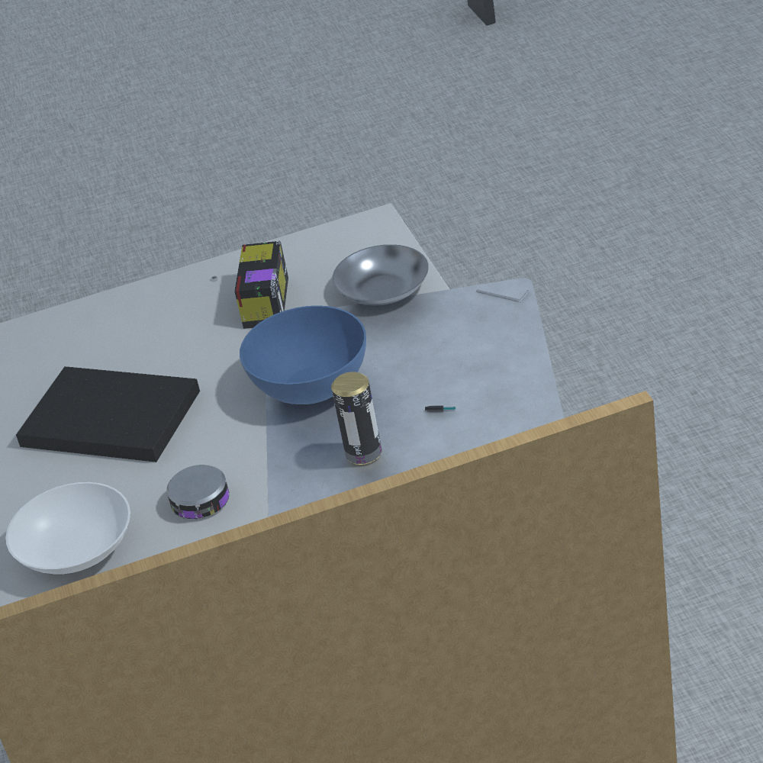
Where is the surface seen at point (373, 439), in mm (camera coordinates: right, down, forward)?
(-11, 82, 2503)

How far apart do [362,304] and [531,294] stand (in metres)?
0.27

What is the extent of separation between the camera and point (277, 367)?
8.895 feet

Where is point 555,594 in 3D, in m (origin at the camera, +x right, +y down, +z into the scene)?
(0.214, 0.263, 2.179)

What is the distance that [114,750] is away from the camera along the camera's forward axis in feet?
6.84

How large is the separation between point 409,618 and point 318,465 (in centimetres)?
46.6

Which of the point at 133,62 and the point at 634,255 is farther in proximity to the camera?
the point at 133,62

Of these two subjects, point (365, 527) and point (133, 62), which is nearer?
point (365, 527)

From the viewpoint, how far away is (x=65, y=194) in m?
4.86

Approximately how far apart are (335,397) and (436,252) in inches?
76.68

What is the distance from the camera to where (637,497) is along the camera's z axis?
6.987ft

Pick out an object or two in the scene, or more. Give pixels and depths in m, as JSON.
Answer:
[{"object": "box", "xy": [109, 413], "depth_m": 2.665}, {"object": "bowl", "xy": [303, 352], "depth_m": 2.729}]

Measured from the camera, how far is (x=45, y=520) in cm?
250.7

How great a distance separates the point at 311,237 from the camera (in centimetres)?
301.3

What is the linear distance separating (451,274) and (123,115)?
137.4cm

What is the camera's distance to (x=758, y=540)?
3.43m

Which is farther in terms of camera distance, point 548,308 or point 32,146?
point 32,146

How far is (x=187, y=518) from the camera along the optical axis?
248.3 cm
